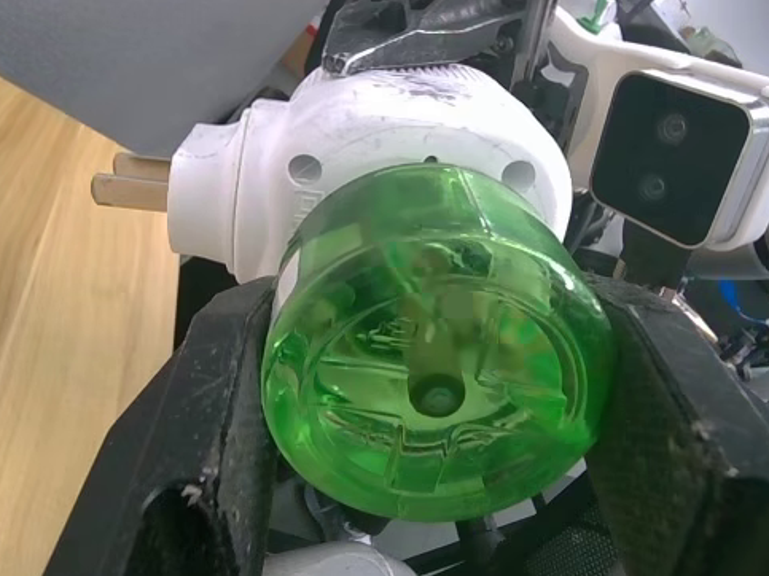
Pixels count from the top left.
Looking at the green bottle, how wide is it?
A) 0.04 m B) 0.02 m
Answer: A
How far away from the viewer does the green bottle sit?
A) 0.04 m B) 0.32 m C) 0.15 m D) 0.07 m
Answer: D
